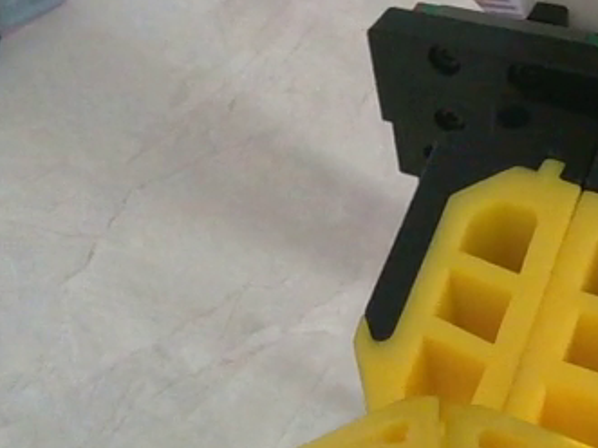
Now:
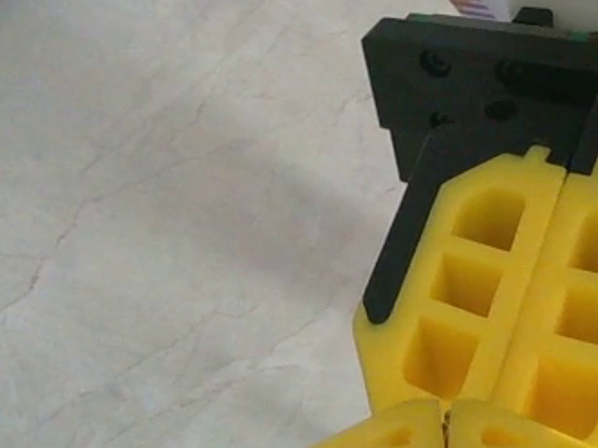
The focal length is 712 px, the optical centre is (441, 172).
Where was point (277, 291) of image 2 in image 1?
[305, 265]
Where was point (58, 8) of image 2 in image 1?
[104, 20]
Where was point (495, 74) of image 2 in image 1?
moved
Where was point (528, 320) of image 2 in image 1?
moved
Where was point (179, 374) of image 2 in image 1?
[218, 337]
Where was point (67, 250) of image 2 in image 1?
[118, 229]
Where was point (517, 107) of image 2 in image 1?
moved
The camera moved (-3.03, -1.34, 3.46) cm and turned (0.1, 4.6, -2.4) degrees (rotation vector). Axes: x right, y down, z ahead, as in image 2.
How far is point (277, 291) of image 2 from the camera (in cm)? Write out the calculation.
Same point in image 1: (305, 265)
Lens distortion: small
Without the rotation = (305, 265) rotated by (-0.1, -4.6, 2.4) degrees = (241, 261)
Disparity in x = 241 − 277 = -36 px
Pixels from centre = 241 − 441 = -200 px
Depth = (focal length × move right − pixels from centre × move ahead) ÷ disparity = (712 × (-3.03) − (-200) × 3.46) ÷ (-36) = (-2157.36 − (-692)) ÷ (-36) = -1465.36 ÷ (-36) = 40.7 cm
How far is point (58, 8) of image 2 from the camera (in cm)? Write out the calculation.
Same point in image 1: (104, 20)
Lens distortion: small
Without the rotation = (104, 20) rotated by (-0.1, -4.6, 2.4) degrees = (38, -1)
Disparity in x = 38 − 58 = -20 px
Pixels from centre = 38 − 441 = -403 px
Depth = (focal length × move right − pixels from centre × move ahead) ÷ disparity = (712 × (-3.03) − (-403) × 3.46) ÷ (-20) = (-2157.36 − (-1394.38)) ÷ (-20) = -762.98 ÷ (-20) = 38.1 cm
